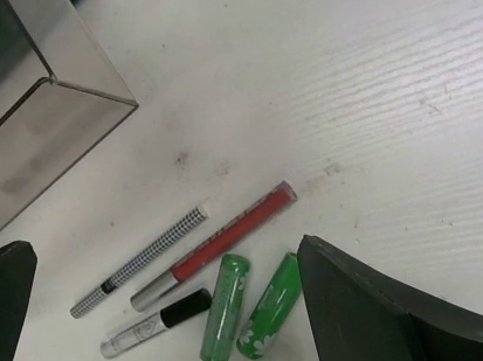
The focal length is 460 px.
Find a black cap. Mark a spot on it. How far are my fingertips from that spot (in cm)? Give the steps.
Where the fingertips would meet: at (165, 249), depth ≈ 14.9 cm
Black cap: at (195, 303), depth ≈ 29.8 cm
Ahead = object depth - fingertip depth = 29.8 - 14.9 = 14.9 cm
Right of the fingertips ≈ 1.5 cm
Down from the fingertips ≈ 5.4 cm
Distance = √(ahead² + right² + down²) = √(14.9² + 1.5² + 5.4²) = 15.9 cm
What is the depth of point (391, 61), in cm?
25.9
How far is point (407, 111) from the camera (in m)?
0.255
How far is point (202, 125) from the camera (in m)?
0.307
